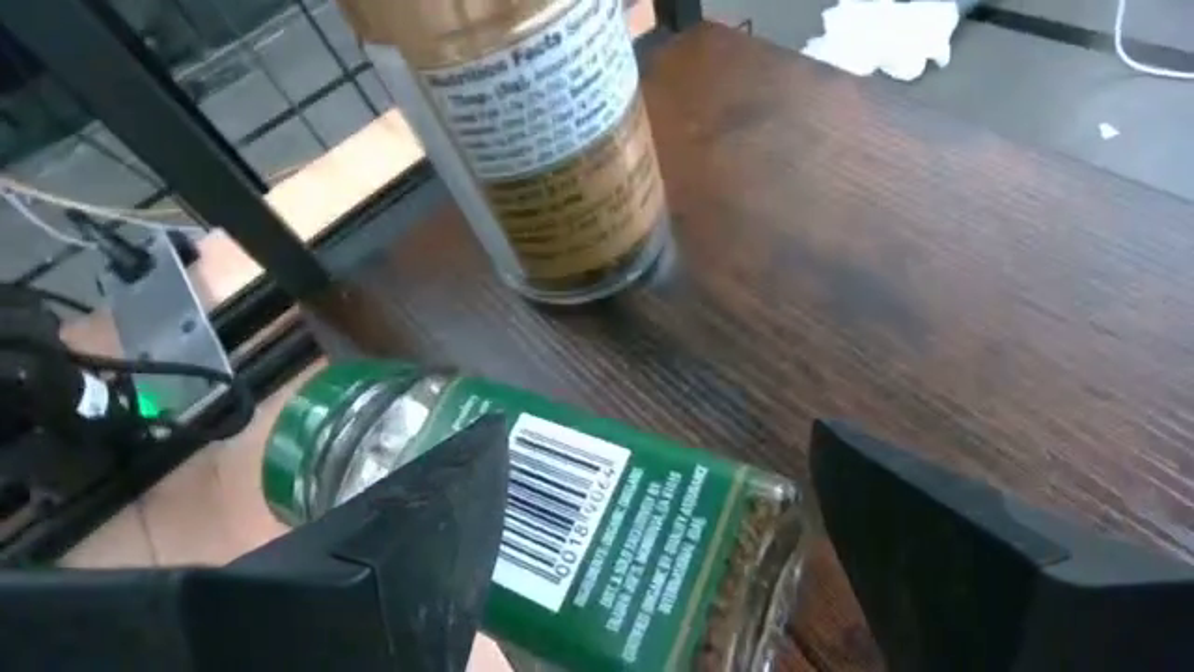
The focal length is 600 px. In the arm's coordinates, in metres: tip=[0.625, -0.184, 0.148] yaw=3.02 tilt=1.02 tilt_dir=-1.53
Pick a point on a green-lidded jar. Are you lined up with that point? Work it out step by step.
Green-lidded jar: pixel (541, 514)
Going straight down, the gripper lands at: (662, 440)
Offset right in the image ≈ -0.021 m
Offset up in the image ≈ -0.013 m
Image right, in the arm's axes = (cos(yaw), sin(yaw)) = (cos(3.02), sin(3.02)) = (-0.993, 0.121)
Image up, in the arm's axes = (-sin(yaw), cos(yaw)) = (-0.121, -0.993)
Move = offset right × image right + offset up × image up = -0.021 × (-0.993, 0.121) + (-0.013) × (-0.121, -0.993) = (0.022, 0.010) m
Target = tip + move = (0.625, -0.184) + (0.022, 0.010) = (0.647, -0.174) m
Length of the move = √(0.022² + 0.010²) = 0.024 m
Lined up (within 0.02 m)? 0.024 ≥ 0.02, so no
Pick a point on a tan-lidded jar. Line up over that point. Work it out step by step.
Tan-lidded jar: pixel (532, 150)
Going straight down, the gripper lands at: (662, 440)
Offset right in the image ≈ -0.022 m
Offset up in the image ≈ 0.062 m
Image right, in the arm's axes = (cos(yaw), sin(yaw)) = (cos(3.02), sin(3.02)) = (-0.993, 0.121)
Image up, in the arm's axes = (-sin(yaw), cos(yaw)) = (-0.121, -0.993)
Move = offset right × image right + offset up × image up = -0.022 × (-0.993, 0.121) + 0.062 × (-0.121, -0.993) = (0.014, -0.064) m
Target = tip + move = (0.625, -0.184) + (0.014, -0.064) = (0.639, -0.248) m
Length of the move = √(0.014² + (-0.064)²) = 0.066 m
Already lined up (within 0.02 m)? 0.066 ≥ 0.02, so no
